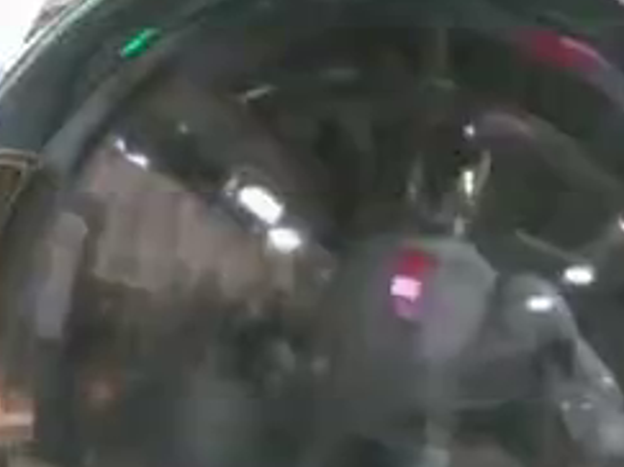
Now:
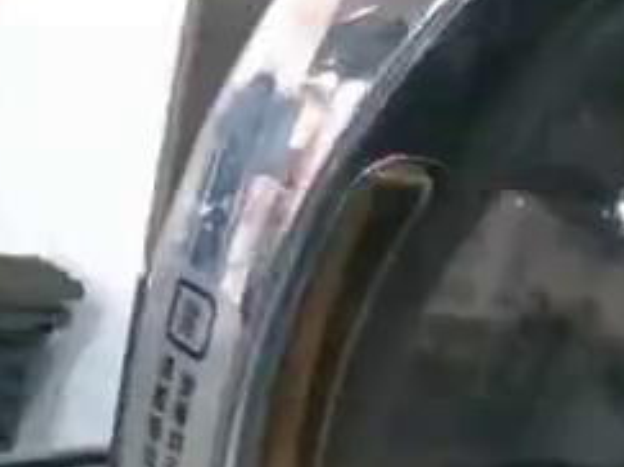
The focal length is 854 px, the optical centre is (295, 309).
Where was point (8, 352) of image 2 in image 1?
out of view
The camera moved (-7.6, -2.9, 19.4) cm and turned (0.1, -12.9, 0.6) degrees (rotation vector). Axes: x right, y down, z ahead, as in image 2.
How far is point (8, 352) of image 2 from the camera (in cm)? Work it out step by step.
Match in image 1: out of view, so can't triangulate
Depth ~ 164.9 cm
